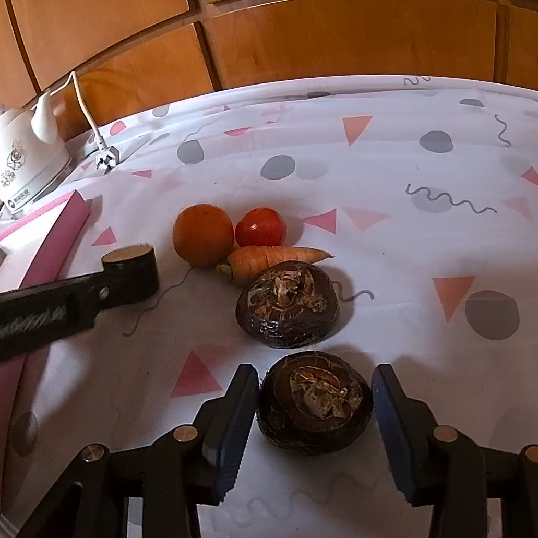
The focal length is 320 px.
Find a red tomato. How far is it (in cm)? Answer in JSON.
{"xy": [261, 227], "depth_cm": 17.9}
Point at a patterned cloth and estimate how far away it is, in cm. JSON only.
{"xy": [536, 272], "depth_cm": 15.4}
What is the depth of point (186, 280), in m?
0.185
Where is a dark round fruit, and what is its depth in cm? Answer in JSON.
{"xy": [313, 404], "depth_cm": 10.5}
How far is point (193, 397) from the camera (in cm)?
13.5
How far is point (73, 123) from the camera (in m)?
0.406
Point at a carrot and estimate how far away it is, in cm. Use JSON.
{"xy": [243, 264], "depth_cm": 16.7}
